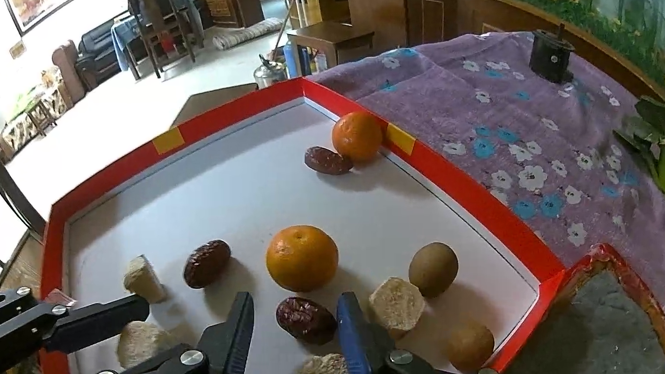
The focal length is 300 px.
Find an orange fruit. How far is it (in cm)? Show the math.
Location: (302, 257)
Endpoints: (265, 258), (338, 258)
Apparent size = 338 - 265 = 73 px
Real size: about 3.3 cm
Distance = focal length * real size / apparent size = 300 * 3.3 / 73 = 13.6 cm
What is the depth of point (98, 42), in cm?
290.6
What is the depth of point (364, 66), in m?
0.280
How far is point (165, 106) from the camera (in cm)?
200.3
